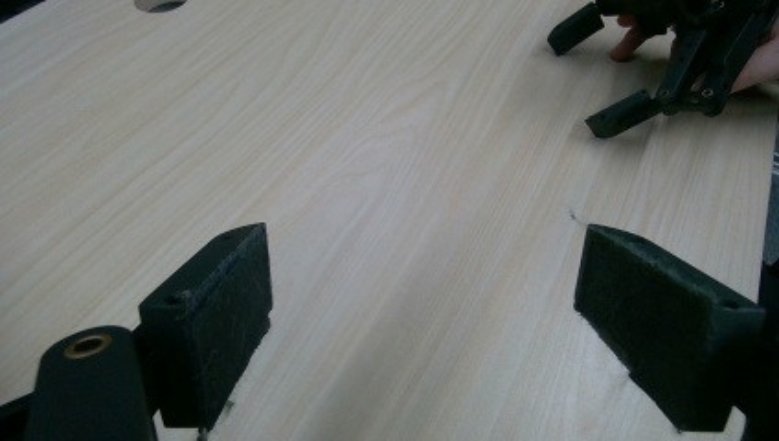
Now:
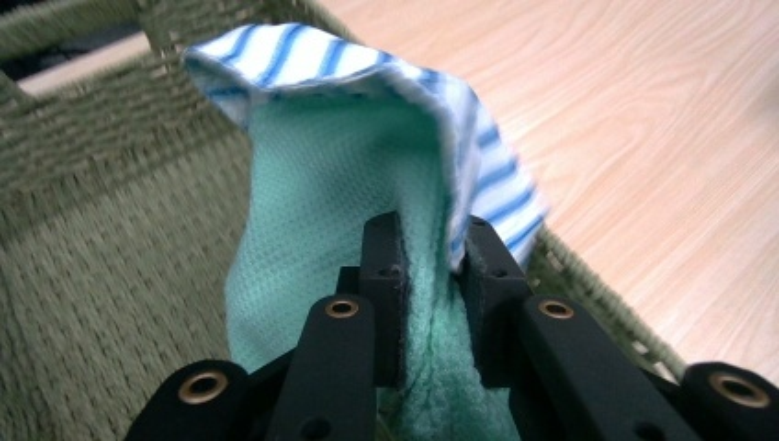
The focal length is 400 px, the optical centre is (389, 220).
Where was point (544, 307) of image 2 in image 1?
on the gripper
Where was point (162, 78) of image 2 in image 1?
out of view
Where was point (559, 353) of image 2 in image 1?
on the gripper
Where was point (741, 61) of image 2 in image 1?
[483, 59]
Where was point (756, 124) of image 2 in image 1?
[511, 130]
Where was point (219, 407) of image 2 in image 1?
on the gripper
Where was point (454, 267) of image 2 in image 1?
moved
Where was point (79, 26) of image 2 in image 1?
out of view
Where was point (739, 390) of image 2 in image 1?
on the gripper
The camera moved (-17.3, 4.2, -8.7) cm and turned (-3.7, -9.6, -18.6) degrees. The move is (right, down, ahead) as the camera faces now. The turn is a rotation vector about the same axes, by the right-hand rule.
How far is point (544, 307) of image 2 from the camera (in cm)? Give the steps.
Same point in image 1: it moves with the camera, so can't triangulate
Estimated depth ≈ 7.2 cm
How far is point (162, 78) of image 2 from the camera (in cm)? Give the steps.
Same point in image 1: out of view, so can't triangulate
Estimated depth ≈ 29.2 cm
